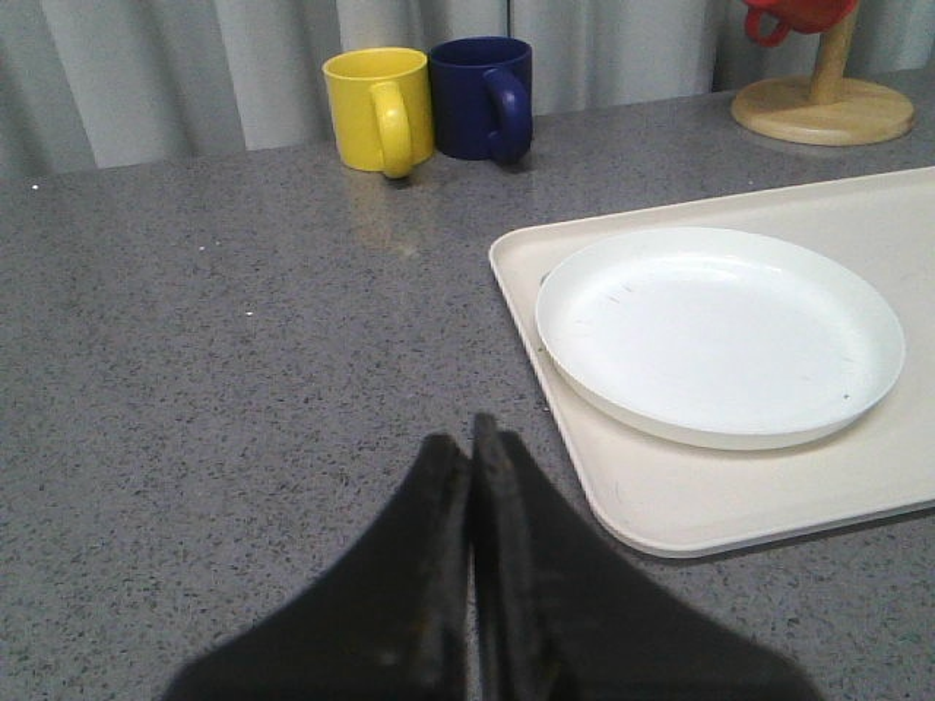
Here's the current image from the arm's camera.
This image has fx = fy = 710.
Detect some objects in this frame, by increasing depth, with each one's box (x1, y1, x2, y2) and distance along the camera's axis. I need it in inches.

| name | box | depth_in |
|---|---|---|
| beige tray | [489, 168, 935, 558] | 12.2 |
| white plate | [535, 226, 904, 450] | 15.4 |
| yellow mug | [321, 47, 434, 178] | 22.1 |
| dark blue mug | [428, 37, 532, 165] | 22.7 |
| wooden mug holder | [732, 9, 915, 146] | 24.8 |

